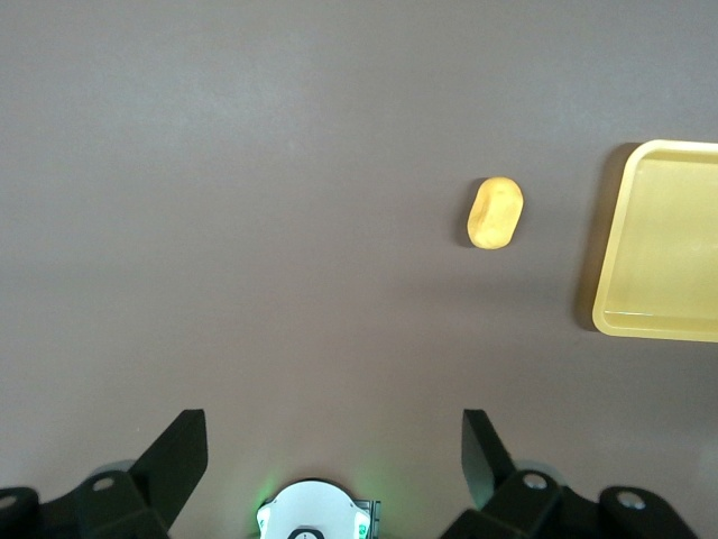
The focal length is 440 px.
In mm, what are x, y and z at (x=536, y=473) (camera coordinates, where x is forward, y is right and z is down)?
(108, 43, 50)

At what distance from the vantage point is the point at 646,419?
2.166ft

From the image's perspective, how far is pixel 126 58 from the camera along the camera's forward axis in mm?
541

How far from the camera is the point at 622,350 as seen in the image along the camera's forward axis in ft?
2.072

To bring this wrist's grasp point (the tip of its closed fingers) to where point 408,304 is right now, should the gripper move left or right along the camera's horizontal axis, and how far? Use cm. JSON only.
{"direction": "right", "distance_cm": 7.7}

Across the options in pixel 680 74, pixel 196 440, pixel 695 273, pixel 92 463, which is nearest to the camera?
pixel 196 440

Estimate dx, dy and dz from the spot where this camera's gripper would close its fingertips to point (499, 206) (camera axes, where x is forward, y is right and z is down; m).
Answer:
(0.383, 0.183, -0.148)

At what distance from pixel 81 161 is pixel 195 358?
314 mm

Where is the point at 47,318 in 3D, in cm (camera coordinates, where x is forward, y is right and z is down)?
(64.0, -46.8, 6.6)

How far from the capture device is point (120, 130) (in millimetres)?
565

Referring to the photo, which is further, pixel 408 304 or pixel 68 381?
pixel 68 381

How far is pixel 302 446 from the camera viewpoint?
689mm

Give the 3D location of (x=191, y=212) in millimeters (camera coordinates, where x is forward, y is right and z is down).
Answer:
(593, -234, -84)

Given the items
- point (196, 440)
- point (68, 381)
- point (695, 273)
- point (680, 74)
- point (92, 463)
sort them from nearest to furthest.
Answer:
point (196, 440) → point (680, 74) → point (695, 273) → point (68, 381) → point (92, 463)

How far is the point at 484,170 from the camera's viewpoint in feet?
1.869

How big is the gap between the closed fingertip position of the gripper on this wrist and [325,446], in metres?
0.567

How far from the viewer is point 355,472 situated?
27.55 inches

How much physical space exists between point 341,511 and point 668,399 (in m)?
0.528

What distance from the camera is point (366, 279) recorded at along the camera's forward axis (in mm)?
613

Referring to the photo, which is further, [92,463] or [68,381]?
[92,463]

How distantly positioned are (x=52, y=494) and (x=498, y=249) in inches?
32.70

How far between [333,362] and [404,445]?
18.0 centimetres

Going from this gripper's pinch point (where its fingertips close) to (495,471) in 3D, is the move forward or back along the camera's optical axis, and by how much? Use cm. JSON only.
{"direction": "back", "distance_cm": 4.9}

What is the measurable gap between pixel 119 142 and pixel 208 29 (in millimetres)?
186

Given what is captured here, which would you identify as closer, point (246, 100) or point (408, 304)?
point (246, 100)

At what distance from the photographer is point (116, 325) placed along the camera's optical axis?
641mm

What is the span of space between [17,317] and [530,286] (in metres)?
0.750
